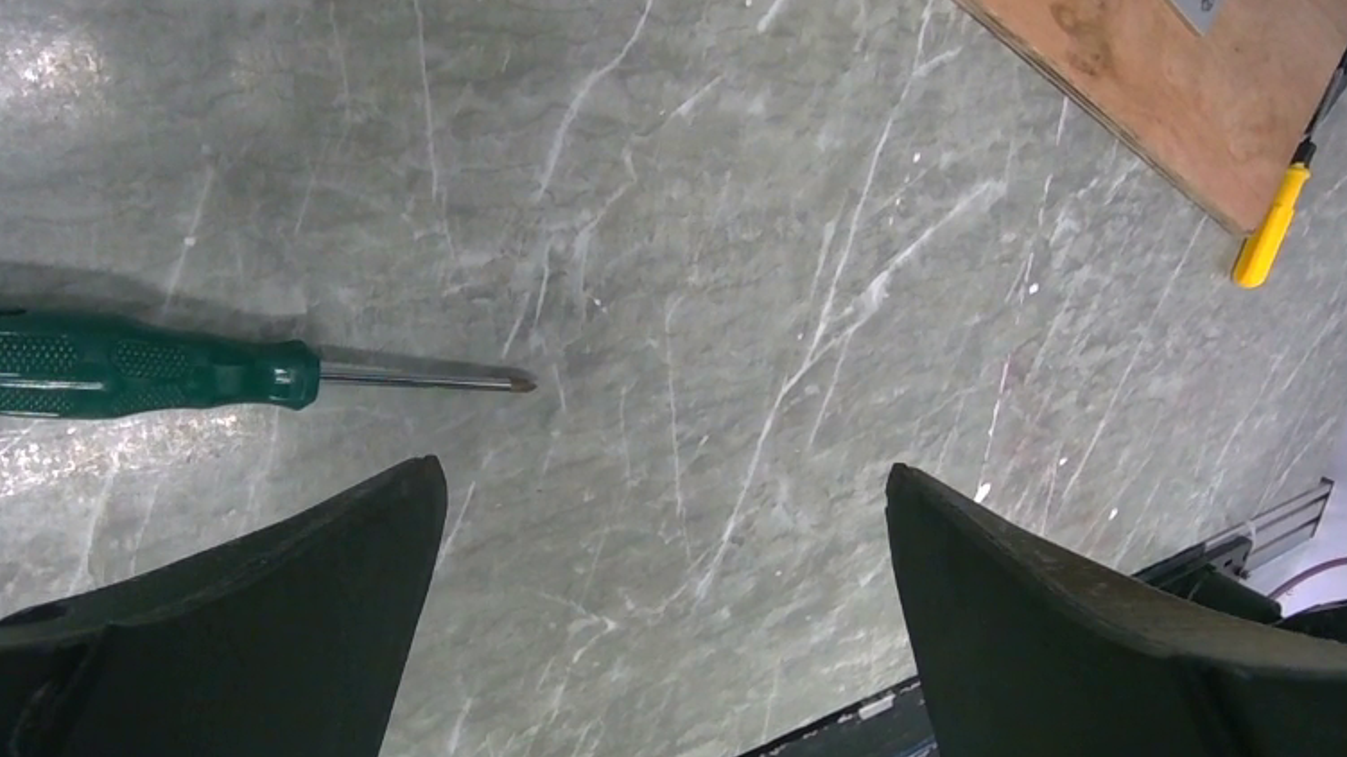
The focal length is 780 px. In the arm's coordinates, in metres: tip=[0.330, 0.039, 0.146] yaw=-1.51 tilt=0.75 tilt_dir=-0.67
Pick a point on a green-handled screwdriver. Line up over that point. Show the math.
Green-handled screwdriver: at (33, 365)
Going straight down, the gripper lands at: (461, 318)
Offset right in the picture ≈ -0.109 m
Offset up in the picture ≈ 0.010 m (measured parallel to the ground, though from here the point appears below the landing spot)
Picture right, in the arm's axes = (cos(yaw), sin(yaw)) = (cos(-1.51), sin(-1.51)) = (0.061, -0.998)
Picture up, in the arm's axes = (-sin(yaw), cos(yaw)) = (0.998, 0.061)
Move = offset right × picture right + offset up × picture up = -0.109 × (0.061, -0.998) + 0.010 × (0.998, 0.061) = (0.003, 0.109) m
New position = tip + move = (0.330, 0.039) + (0.003, 0.109) = (0.333, 0.148) m
Distance to move = √(0.003² + 0.109²) = 0.109 m
Lined up to begin with (within 0.02 m)? 0.109 ≥ 0.02, so no
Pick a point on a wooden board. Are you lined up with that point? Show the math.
Wooden board: at (1206, 97)
Going straight down, the gripper lands at: (461, 318)
Offset right in the picture ≈ 0.418 m
Offset up in the picture ≈ 0.075 m
Picture right, in the arm's axes = (cos(yaw), sin(yaw)) = (cos(-1.51), sin(-1.51)) = (0.061, -0.998)
Picture up, in the arm's axes = (-sin(yaw), cos(yaw)) = (0.998, 0.061)
Move = offset right × picture right + offset up × picture up = 0.418 × (0.061, -0.998) + 0.075 × (0.998, 0.061) = (0.100, -0.413) m
New position = tip + move = (0.330, 0.039) + (0.100, -0.413) = (0.430, -0.374) m
Distance to move = √(0.100² + (-0.413)²) = 0.425 m
Lined up (within 0.02 m)? 0.425 ≥ 0.02, so no
